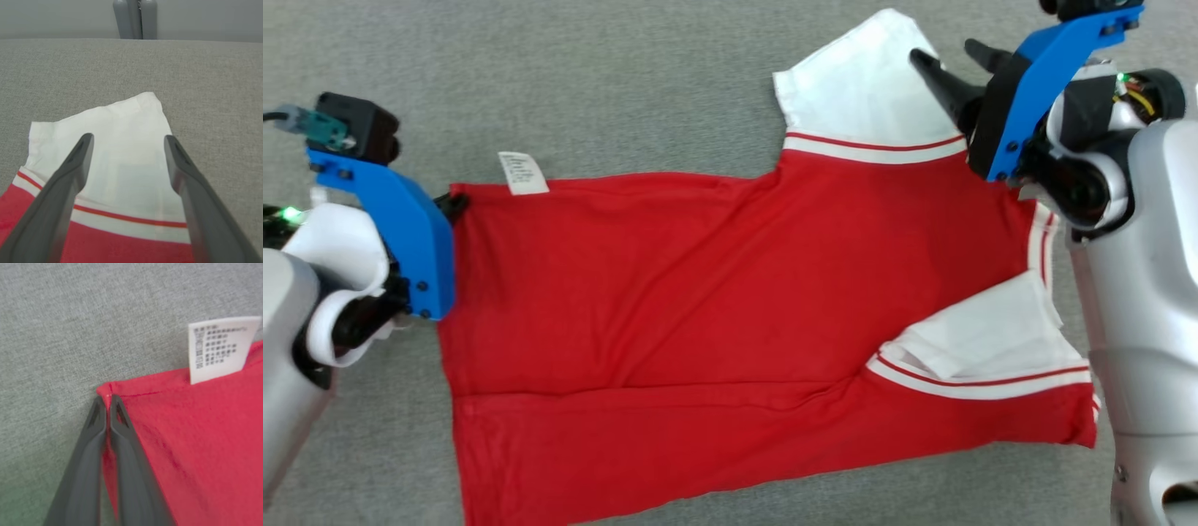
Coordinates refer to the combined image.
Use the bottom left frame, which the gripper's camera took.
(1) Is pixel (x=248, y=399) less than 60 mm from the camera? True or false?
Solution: false
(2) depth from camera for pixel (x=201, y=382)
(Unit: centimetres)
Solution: around 10.4 cm
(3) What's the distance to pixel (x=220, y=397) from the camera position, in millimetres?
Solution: around 104 mm
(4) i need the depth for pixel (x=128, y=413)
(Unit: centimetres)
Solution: around 9.4 cm
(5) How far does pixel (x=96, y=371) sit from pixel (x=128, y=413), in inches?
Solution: around 1.1 in
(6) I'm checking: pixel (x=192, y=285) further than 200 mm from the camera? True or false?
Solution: false
